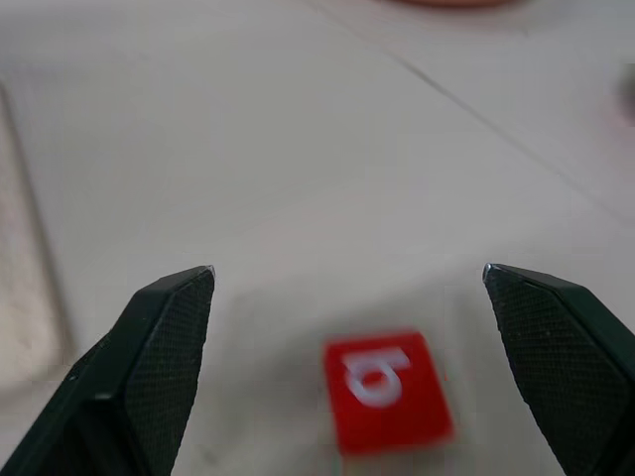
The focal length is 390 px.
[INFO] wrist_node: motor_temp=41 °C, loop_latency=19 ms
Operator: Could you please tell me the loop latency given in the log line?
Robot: 19 ms
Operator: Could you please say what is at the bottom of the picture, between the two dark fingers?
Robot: A red block with a white marking
Operator: Is the camera closer to the surface at 237,410 than to the surface at 415,303? True or false?
Robot: true
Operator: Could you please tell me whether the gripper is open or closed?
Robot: The gripper is open, with a wide gap between its fingers.
Operator: The block at pixel 388,392 — depth (centimetres)? Roughly is fine. Digits only.
Robot: 10
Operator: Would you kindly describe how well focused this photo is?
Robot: Blurry beyond the gripper fingers
